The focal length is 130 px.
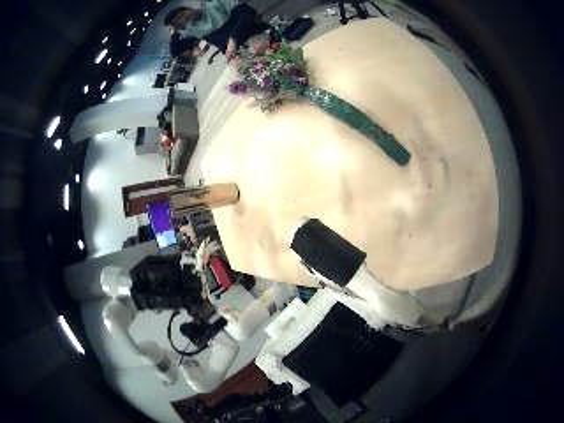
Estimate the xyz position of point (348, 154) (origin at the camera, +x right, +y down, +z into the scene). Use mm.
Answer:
(162, -126, 276)

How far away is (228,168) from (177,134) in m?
2.43

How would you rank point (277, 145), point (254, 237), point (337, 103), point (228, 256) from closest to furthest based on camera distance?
point (337, 103), point (277, 145), point (254, 237), point (228, 256)

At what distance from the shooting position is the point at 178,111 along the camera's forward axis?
1903 millimetres

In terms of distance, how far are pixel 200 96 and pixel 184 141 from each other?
1146 millimetres

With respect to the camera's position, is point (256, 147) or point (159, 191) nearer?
point (256, 147)

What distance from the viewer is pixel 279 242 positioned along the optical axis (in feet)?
1.57

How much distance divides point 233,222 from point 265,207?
26.2cm

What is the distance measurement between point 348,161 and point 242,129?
0.43m

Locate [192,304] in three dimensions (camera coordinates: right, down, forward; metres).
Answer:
(-0.148, 0.166, 0.173)

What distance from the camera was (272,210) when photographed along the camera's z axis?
18.43 inches

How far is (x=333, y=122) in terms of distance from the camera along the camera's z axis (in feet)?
0.91

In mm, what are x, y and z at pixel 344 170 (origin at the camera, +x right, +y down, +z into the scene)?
(157, -90, 290)

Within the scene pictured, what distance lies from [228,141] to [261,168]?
265mm

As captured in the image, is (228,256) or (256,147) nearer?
(256,147)

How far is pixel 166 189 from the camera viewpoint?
323.9cm

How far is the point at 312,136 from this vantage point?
12.63 inches

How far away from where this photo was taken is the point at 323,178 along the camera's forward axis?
0.33 meters

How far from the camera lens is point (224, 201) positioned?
530 mm

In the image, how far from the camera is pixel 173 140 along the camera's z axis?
235.8 cm

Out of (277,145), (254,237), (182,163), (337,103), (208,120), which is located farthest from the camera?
(182,163)

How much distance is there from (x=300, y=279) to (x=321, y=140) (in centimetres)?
45.6

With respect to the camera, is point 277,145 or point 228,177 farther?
point 228,177
